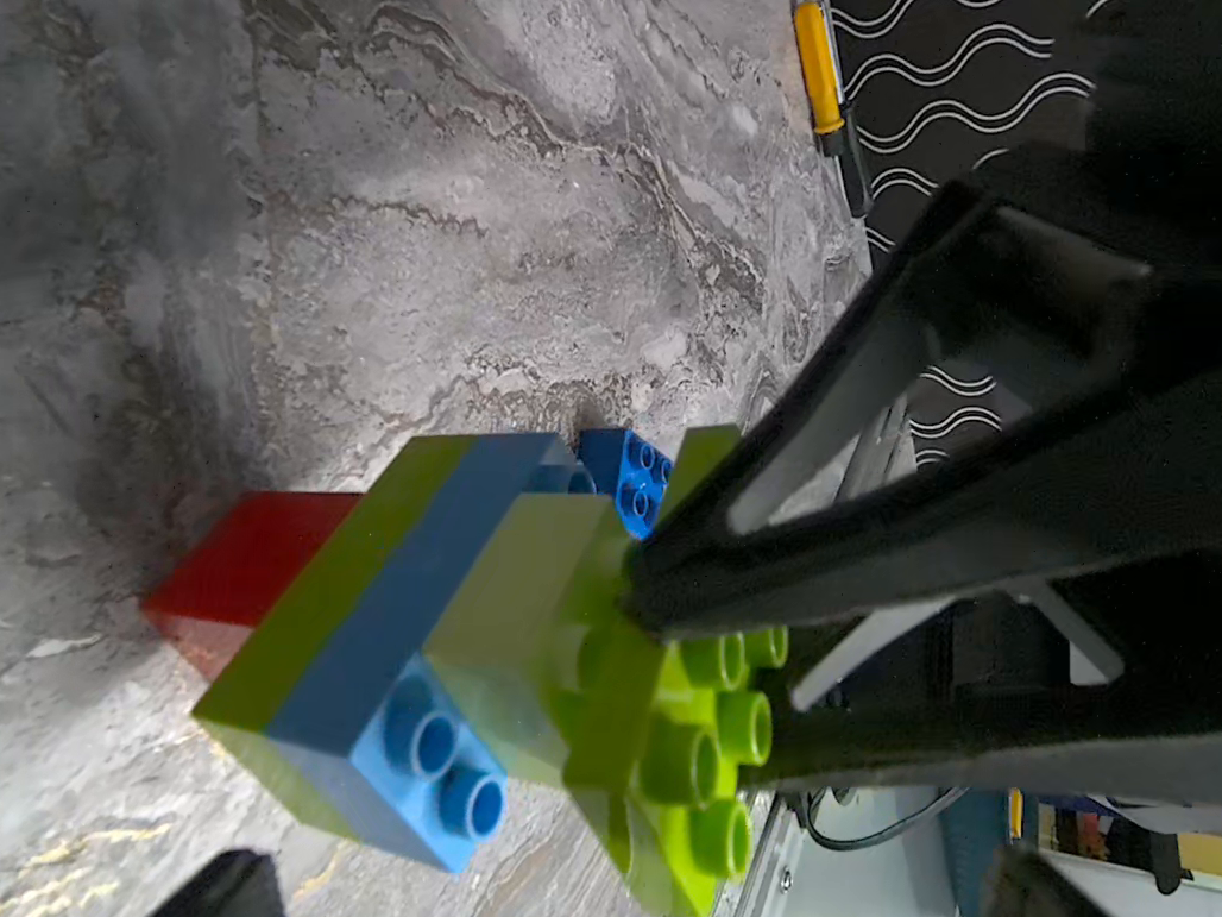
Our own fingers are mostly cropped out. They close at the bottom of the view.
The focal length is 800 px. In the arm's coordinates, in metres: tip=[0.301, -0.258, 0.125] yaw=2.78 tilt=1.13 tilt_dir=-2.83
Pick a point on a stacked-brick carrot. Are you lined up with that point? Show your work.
Stacked-brick carrot: at (375, 623)
Spot straight below the gripper: (376, 829)
Gap right in the image ≈ 0.002 m
Gap up in the image ≈ 0.028 m
Image right, in the arm's axes = (cos(yaw), sin(yaw)) = (cos(2.78), sin(2.78)) = (-0.935, 0.354)
Image up, in the arm's axes = (-sin(yaw), cos(yaw)) = (-0.354, -0.935)
Move = gap right × image right + gap up × image up = 0.002 × (-0.935, 0.354) + 0.028 × (-0.354, -0.935) = (-0.012, -0.025) m
Goal = tip + move = (0.301, -0.258) + (-0.012, -0.025) = (0.289, -0.283) m
Distance to move = √((-0.012)² + (-0.025)²) = 0.028 m
Lined up (within 0.02 m)? 0.028 ≥ 0.02, so no
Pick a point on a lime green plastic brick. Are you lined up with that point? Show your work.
Lime green plastic brick: at (681, 822)
Spot straight below the gripper: (376, 829)
Gap right in the image ≈ 0.012 m
Gap up in the image ≈ 0.006 m
Image right, in the arm's axes = (cos(yaw), sin(yaw)) = (cos(2.78), sin(2.78)) = (-0.935, 0.354)
Image up, in the arm's axes = (-sin(yaw), cos(yaw)) = (-0.354, -0.935)
Move = gap right × image right + gap up × image up = 0.012 × (-0.935, 0.354) + 0.006 × (-0.354, -0.935) = (-0.013, -0.001) m
Goal = tip + move = (0.301, -0.258) + (-0.013, -0.001) = (0.288, -0.259) m
Distance to move = √((-0.013)² + (-0.001)²) = 0.013 m
Lined up (within 0.02 m)? 0.013 < 0.02, so yes
